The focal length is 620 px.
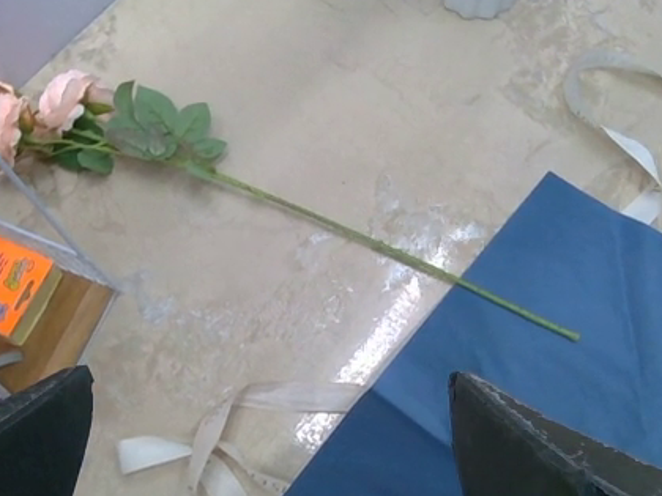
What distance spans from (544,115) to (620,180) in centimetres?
9.4

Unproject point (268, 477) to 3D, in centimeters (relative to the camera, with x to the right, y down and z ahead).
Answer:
(-4.9, 18.0, 46.9)

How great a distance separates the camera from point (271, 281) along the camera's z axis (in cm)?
54.1

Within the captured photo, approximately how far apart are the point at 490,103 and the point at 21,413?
0.58 meters

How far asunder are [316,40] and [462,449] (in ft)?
1.90

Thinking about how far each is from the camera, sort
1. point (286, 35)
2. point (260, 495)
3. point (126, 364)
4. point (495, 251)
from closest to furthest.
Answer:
1. point (260, 495)
2. point (126, 364)
3. point (495, 251)
4. point (286, 35)

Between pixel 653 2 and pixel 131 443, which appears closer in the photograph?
pixel 131 443

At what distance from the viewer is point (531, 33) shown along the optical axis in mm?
651

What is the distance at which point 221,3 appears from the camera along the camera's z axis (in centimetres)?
67.5

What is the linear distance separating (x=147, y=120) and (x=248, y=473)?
327 mm

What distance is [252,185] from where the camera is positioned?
1.910ft

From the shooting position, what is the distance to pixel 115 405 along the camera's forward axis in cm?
49.6

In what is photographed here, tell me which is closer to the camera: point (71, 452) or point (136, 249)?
point (71, 452)

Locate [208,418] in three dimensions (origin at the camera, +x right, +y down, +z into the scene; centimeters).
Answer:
(-9.9, 13.8, 48.6)

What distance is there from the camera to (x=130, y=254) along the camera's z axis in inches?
21.77

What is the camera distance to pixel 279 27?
66.0cm

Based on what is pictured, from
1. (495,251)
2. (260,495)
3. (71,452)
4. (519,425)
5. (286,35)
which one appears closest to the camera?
(519,425)

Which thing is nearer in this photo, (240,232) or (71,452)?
(71,452)

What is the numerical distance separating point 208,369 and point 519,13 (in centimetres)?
48.3

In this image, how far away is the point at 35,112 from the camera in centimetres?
57.4

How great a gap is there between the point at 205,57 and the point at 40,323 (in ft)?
1.04

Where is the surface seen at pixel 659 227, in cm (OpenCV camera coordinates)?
(29.2, -1.8, 55.9)

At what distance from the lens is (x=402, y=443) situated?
16.46 inches
